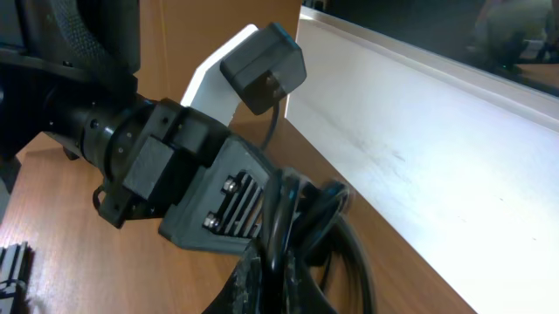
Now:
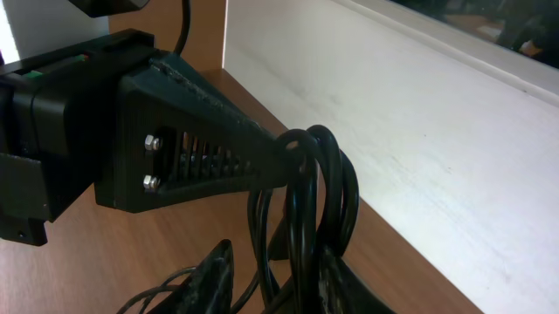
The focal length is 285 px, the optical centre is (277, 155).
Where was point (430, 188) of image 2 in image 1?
[509, 259]
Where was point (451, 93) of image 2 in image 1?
[531, 157]
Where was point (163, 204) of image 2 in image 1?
moved
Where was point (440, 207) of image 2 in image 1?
[525, 283]
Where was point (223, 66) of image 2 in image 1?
[285, 116]
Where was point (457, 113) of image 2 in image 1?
[540, 179]
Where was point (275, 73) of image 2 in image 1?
[336, 125]
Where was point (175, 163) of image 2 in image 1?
moved
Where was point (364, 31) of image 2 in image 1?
[429, 90]
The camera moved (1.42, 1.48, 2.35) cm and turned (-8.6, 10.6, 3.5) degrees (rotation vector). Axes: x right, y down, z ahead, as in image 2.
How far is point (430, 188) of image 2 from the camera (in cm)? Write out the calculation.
In image 1: (509, 259)
Lens distortion: small
With the camera's turn undone = (509, 259) rotated by (8.6, -10.6, -3.5) degrees = (430, 193)
Parallax in y = 193 - 188 = 5 px, too small to triangulate
Depth ≈ 54.1 cm
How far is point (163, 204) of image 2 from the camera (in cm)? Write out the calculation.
In image 1: it moved, so can't triangulate
Depth ≈ 13.3 cm
